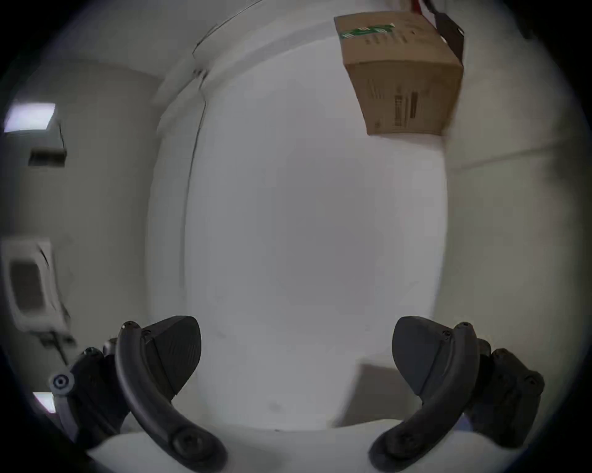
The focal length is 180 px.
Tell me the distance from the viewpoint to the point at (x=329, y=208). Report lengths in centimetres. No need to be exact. Depth: 112 centimetres.
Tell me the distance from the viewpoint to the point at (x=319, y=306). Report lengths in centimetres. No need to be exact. Depth: 117 centimetres.
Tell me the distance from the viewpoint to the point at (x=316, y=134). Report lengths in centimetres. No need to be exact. Depth: 114 centimetres.
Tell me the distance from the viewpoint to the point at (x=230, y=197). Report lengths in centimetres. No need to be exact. Depth: 160 centimetres.
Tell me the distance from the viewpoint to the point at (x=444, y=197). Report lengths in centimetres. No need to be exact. Depth: 75 centimetres.
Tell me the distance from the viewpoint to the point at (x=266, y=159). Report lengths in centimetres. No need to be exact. Depth: 137 centimetres.
